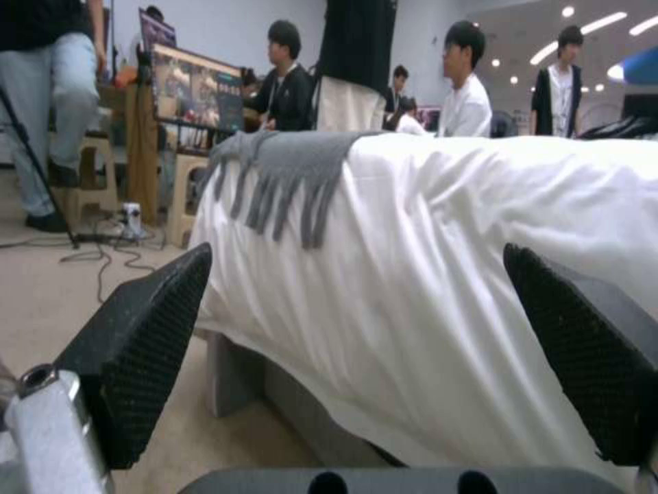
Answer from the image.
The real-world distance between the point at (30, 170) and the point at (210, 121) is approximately 3.2 ft.
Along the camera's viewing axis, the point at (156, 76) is 6.2 ft out.
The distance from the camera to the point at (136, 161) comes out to 7.3 ft.
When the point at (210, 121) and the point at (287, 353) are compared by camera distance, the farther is the point at (210, 121).
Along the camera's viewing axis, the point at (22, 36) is 5.8 ft out.
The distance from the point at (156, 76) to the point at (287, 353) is 6.1 ft.
